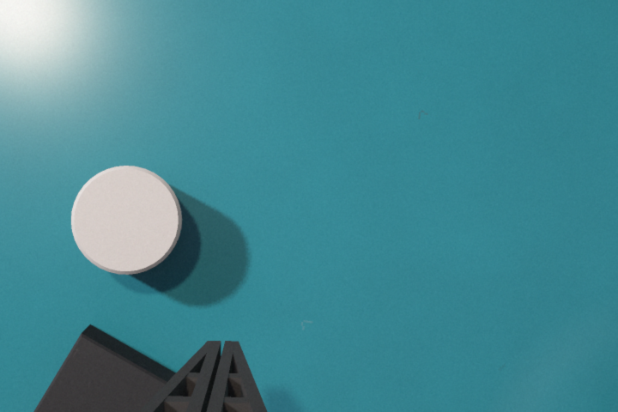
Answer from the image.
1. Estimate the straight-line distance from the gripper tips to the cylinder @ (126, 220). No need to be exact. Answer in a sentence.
The Euclidean distance from the gripper fingertips to the cylinder @ (126, 220) is 7 centimeters.
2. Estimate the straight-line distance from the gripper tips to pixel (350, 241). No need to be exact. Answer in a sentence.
The Euclidean distance from the gripper fingertips to pixel (350, 241) is 9 centimeters.
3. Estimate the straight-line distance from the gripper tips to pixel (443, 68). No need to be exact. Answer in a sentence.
The Euclidean distance from the gripper fingertips to pixel (443, 68) is 15 centimeters.
